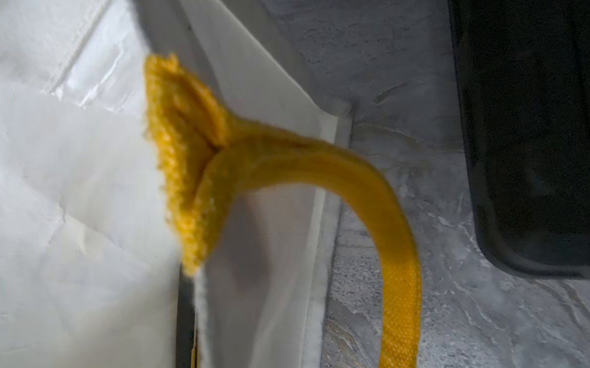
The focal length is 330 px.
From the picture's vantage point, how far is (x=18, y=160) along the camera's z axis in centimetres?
16.1

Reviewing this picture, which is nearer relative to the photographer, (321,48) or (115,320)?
(115,320)

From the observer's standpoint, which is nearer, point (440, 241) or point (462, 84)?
point (462, 84)

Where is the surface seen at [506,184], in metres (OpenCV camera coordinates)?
(0.096, 0.002, 0.186)

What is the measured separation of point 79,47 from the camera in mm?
119

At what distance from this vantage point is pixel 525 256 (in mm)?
179

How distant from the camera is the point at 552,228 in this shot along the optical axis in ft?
0.563

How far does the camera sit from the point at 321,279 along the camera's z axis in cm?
27.5

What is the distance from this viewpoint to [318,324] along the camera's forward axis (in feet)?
0.885

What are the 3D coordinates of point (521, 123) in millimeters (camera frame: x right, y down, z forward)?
(100, -24, 185)

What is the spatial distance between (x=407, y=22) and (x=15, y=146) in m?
0.286

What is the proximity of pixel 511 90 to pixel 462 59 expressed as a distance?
42 millimetres

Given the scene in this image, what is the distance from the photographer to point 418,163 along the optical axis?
270mm

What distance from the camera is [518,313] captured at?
23.2cm

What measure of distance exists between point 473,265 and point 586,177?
0.092 meters

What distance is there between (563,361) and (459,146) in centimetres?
13.2

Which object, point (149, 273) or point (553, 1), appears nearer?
point (553, 1)
